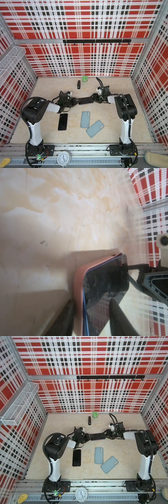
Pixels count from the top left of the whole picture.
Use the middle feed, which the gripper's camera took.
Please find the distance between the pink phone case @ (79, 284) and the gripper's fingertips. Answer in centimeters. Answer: Roughly 2.4 cm
